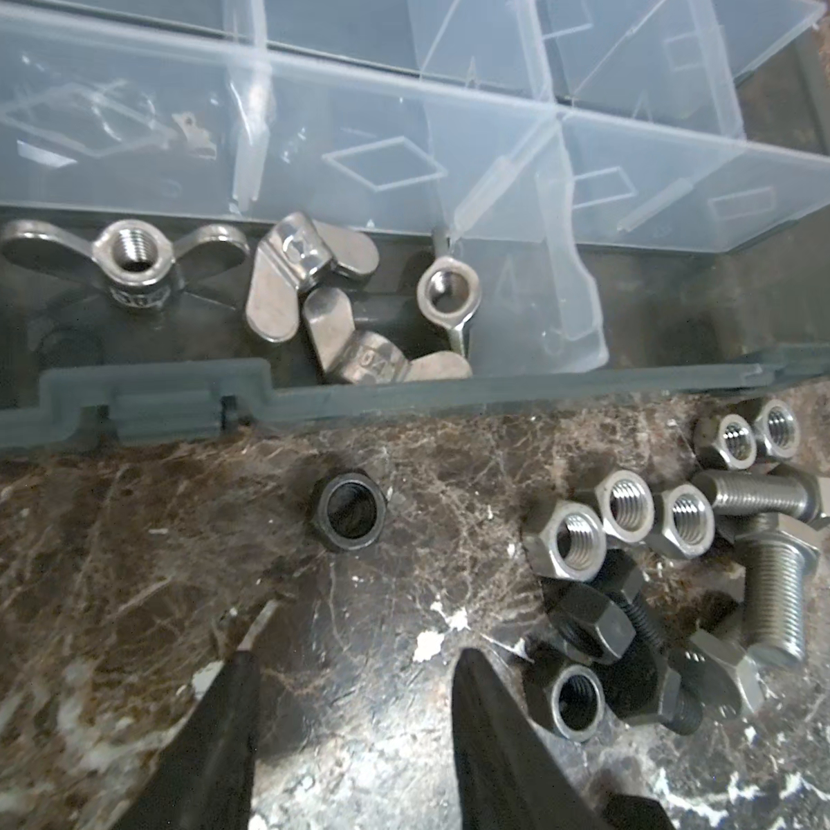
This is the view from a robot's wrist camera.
**Question:** If image x increased to the left instead, would the x of the hex nut at (560,528) minus the x of the black nut at (348,514) be negative or positive?
**Answer:** negative

**Question:** To make the hex nut at (560,528) bump the black nut at (348,514) by a sideways shove, should the shove go leftward or rightward, as the camera sees it?
**Answer:** leftward

